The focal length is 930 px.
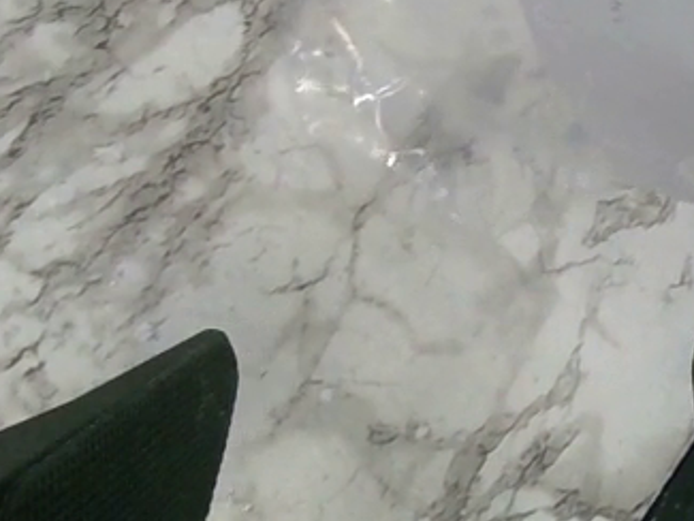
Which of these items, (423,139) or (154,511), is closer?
(154,511)

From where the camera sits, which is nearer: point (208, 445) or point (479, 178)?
point (208, 445)

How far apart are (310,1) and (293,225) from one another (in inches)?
4.13

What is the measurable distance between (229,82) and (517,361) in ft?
0.577

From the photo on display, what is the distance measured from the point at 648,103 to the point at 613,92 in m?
0.026

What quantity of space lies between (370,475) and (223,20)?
0.197m

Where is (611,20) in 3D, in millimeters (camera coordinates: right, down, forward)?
(148, -135, 497)

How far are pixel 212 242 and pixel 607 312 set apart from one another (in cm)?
19.8

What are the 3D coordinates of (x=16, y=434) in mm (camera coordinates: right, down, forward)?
(-34, 18, 106)

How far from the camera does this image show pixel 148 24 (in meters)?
0.382

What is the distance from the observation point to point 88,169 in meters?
0.360

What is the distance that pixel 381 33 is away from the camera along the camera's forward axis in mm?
429

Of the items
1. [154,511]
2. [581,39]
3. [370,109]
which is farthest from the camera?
[581,39]

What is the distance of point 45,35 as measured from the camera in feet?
1.194

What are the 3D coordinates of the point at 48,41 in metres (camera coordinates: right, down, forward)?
(-0.109, -0.082, 0.364)

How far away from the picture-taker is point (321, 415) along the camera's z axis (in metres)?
0.375

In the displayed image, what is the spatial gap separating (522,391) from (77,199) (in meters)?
0.204

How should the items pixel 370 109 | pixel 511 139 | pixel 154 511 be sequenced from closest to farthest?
pixel 154 511
pixel 370 109
pixel 511 139

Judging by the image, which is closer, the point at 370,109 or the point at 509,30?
the point at 370,109

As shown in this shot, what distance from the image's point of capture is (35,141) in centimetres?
35.4

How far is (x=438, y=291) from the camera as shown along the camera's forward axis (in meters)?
0.410

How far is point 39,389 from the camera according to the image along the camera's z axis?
336mm

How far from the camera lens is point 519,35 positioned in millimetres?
466
